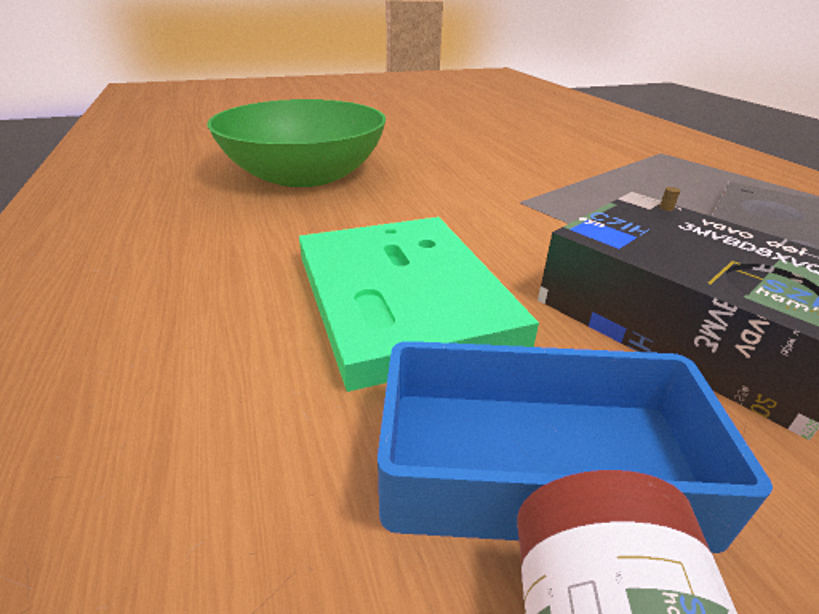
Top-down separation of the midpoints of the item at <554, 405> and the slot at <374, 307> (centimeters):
10.6
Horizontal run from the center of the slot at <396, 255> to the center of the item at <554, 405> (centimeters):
14.9
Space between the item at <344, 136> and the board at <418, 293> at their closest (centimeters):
9.0
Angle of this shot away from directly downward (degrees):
55
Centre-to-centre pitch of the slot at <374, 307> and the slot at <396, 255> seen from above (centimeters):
5.7
